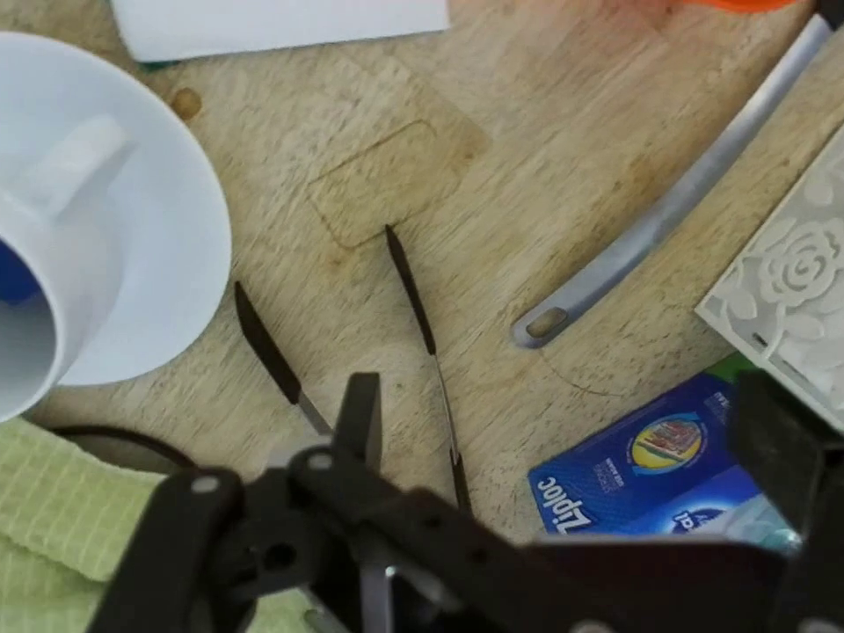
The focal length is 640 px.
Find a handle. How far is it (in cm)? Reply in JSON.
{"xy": [72, 174], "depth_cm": 22.9}
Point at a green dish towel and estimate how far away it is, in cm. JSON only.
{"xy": [5, 568], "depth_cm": 35.3}
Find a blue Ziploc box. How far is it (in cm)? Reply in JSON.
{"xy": [611, 489], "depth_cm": 35.7}
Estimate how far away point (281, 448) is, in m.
0.39
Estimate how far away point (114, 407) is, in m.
0.36
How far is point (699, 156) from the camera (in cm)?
33.4
